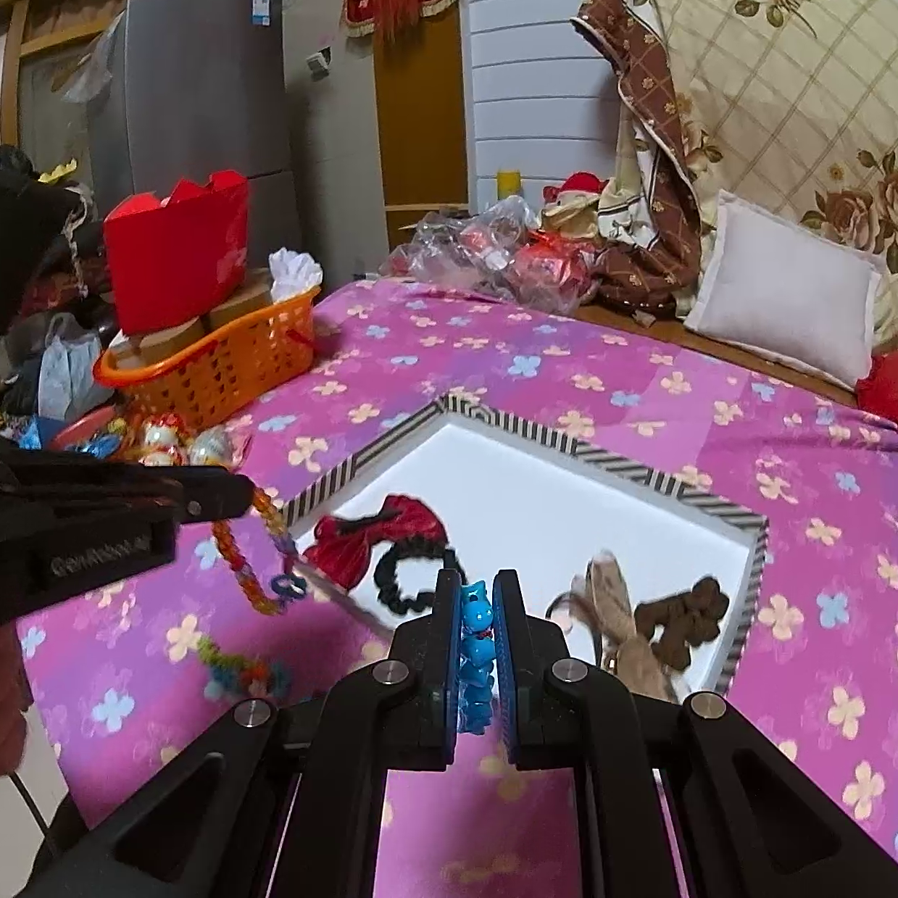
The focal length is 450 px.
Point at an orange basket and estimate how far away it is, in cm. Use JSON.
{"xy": [206, 383], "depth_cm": 46.8}
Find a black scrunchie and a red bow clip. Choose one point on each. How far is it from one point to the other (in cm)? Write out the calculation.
Black scrunchie: at (416, 546), depth ≈ 32.5 cm
Red bow clip: at (343, 543), depth ≈ 32.6 cm
Gap across the image ≈ 5.6 cm
Depth gap = 32.6 − 32.5 = 0.1 cm
Straight-line distance = √(gap across the image² + depth gap²) = √(5.6² + 0.1²) = 5.6 cm
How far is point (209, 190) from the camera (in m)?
0.374
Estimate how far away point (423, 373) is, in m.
0.576
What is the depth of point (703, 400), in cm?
49.2
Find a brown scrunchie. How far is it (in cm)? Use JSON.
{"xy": [689, 618], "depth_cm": 25.4}
